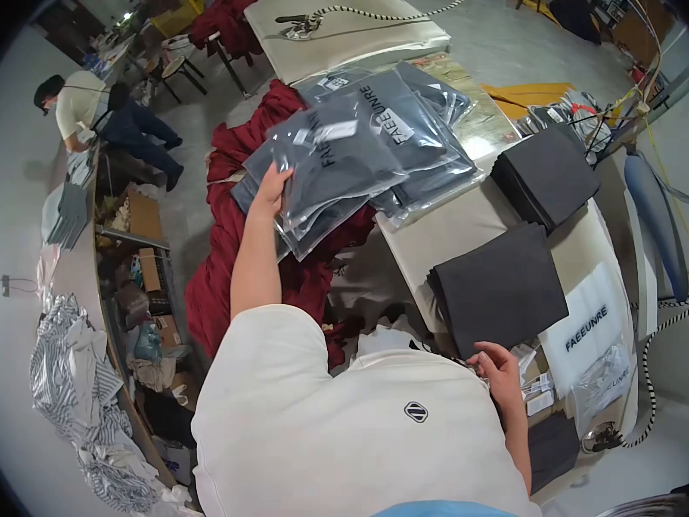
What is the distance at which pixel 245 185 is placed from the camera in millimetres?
843

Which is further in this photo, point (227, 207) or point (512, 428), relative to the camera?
point (227, 207)

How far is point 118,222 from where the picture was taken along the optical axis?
1484mm

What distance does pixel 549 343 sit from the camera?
0.63m

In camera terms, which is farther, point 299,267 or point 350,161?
point 299,267

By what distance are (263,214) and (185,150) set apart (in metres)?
1.91

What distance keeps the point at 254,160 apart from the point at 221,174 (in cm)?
26.4

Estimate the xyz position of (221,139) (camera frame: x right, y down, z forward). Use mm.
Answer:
(-491, -470, 899)

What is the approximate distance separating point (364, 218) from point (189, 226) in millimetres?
1633

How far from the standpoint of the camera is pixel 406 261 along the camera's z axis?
2.408ft

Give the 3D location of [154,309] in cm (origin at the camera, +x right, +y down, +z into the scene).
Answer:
(-128.0, 32.7, 142.9)

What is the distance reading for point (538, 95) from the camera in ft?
4.67

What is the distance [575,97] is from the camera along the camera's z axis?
0.97 m

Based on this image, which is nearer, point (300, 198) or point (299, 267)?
point (300, 198)

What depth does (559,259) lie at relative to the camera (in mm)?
650

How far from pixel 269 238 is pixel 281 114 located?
56.1 centimetres

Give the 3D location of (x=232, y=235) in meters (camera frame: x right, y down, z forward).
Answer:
(-0.366, -0.078, 0.817)

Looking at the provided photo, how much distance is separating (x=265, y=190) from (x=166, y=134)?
6.747ft

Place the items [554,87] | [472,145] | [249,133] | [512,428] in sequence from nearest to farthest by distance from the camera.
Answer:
[512,428]
[472,145]
[249,133]
[554,87]

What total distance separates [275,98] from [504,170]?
0.81 metres

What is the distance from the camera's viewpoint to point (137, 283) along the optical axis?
1.44 meters

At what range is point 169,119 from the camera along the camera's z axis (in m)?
1.61

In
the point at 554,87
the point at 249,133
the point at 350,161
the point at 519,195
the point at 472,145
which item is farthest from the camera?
the point at 554,87
